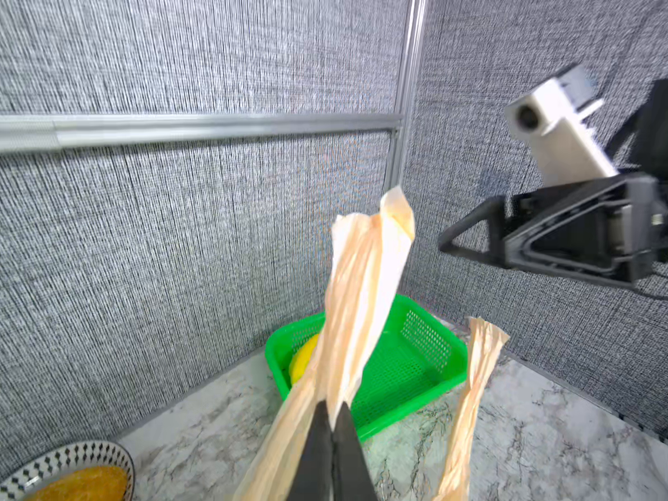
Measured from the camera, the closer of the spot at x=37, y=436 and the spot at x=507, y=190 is the spot at x=37, y=436.
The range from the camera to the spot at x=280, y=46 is 48.4 cm.
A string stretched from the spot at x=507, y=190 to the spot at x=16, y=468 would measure 102.0 cm.
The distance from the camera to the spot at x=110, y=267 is 42.7 cm.
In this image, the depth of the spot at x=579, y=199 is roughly 18.0 cm.
